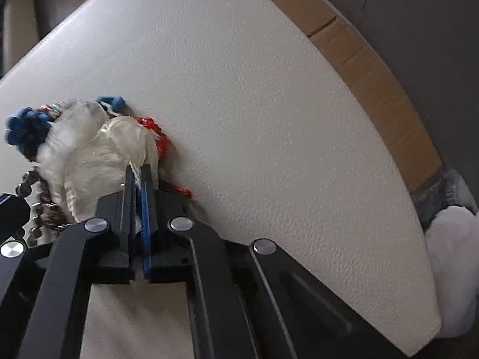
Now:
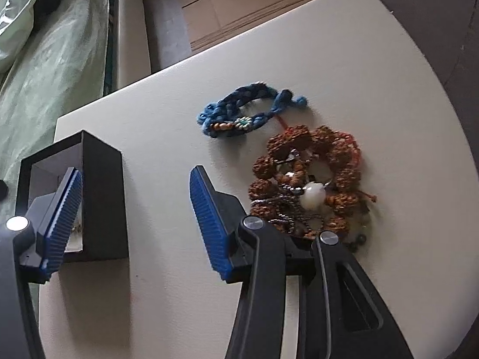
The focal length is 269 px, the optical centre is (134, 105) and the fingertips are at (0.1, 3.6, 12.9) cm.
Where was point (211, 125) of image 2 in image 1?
[13, 139]
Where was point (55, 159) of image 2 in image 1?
out of view
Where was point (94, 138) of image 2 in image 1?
out of view
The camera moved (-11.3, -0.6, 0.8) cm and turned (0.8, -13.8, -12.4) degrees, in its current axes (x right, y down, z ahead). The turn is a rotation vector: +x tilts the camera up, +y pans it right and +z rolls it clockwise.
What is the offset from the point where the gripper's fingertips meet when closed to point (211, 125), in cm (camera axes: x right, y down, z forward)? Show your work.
Match in image 1: (13, 139)
Lens distortion: too large to triangulate
Depth: about 21.0 cm
Right of the camera: about 6.2 cm
Down from the camera: about 1.7 cm
From the fingertips = (right, down, depth) - fingertips = (6.2, 1.7, 21.0) - (0.1, 3.6, 12.9) = (6.1, -1.9, 8.1) cm
Would closing now pinch that exact spot? no
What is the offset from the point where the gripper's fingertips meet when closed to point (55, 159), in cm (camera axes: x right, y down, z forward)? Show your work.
Match in image 1: out of view, so can't triangulate
Depth: about 29.3 cm
Right of the camera: about -9.0 cm
Down from the camera: about 6.2 cm
From the fingertips = (right, down, depth) - fingertips = (-9.0, 6.2, 29.3) - (0.1, 3.6, 12.9) = (-9.1, 2.6, 16.4) cm
Would closing now pinch that exact spot? no
